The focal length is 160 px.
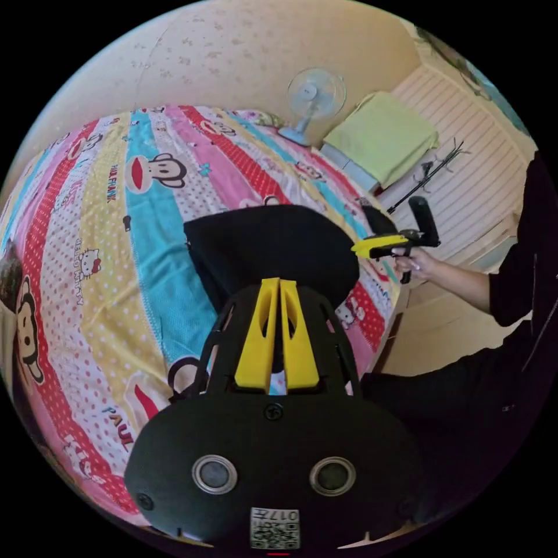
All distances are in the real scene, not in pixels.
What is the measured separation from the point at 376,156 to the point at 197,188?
1.99 m

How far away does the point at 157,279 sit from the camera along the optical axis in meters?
0.21

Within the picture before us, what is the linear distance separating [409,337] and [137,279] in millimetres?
1964

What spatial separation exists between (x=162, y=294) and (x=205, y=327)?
0.274 ft

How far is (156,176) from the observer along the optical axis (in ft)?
0.92

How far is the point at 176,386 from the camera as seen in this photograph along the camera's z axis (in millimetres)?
163

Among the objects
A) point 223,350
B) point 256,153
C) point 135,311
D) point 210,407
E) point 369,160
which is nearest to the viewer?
point 210,407

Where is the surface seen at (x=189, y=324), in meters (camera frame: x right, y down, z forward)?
(-0.131, 0.057, 0.210)

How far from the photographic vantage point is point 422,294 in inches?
66.41

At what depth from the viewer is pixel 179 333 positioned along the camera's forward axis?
0.20 metres

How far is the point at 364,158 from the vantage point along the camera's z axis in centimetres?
139.8

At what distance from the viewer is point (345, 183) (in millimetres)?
810

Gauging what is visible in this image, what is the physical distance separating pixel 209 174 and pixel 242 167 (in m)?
0.14

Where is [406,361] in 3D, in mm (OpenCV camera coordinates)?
(1099, 676, 1104)

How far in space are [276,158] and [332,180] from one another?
0.32 metres

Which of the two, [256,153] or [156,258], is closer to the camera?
[156,258]

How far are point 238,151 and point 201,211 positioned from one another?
1.305ft

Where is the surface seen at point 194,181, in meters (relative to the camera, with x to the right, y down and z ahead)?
(-0.224, -0.264, 0.338)

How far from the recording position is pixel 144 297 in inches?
7.50

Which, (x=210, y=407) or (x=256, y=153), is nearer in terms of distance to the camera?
(x=210, y=407)

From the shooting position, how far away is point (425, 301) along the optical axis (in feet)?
5.02

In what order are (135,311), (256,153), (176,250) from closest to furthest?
(135,311) < (176,250) < (256,153)
